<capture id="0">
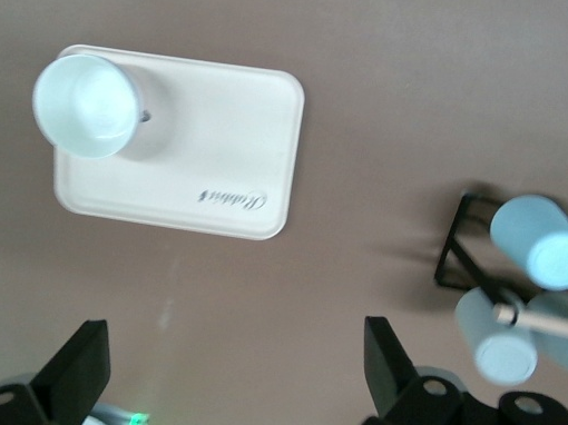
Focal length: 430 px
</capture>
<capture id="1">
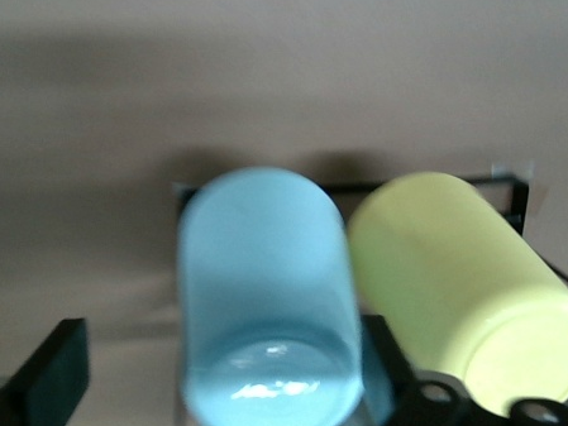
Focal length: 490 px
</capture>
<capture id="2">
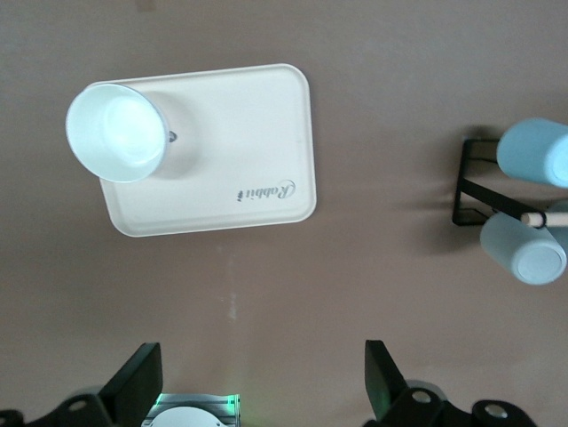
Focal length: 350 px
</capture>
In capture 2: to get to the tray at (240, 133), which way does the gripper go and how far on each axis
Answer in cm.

5.5 cm to the left, 15.1 cm up and 33.4 cm forward, relative to the hand.

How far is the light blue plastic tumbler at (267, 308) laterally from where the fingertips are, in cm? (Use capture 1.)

About 1.4 cm to the right.

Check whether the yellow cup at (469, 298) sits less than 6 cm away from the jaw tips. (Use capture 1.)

No.

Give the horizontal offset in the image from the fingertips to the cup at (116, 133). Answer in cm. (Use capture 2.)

It comes to 22.1 cm to the left.

